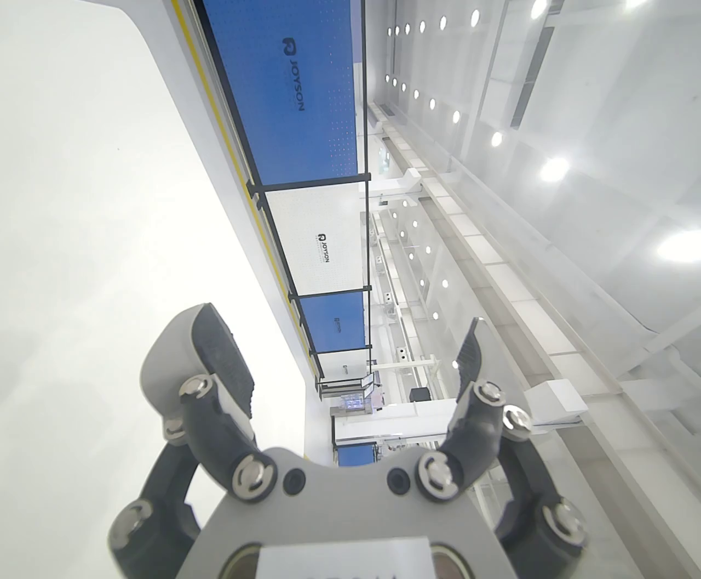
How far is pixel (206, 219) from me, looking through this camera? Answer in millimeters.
Somewhere near 383 millimeters.

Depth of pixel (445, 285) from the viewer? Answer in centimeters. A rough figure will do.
Somewhere near 566 centimeters.

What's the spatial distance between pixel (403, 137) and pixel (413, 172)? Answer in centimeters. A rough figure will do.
They're about 215 centimeters apart.

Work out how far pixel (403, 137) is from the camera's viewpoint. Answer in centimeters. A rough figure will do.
I'd estimate 725 centimeters.

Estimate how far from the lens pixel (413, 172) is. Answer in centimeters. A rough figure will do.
Roughly 597 centimeters from the viewpoint.

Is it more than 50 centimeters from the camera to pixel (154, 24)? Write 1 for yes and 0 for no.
1

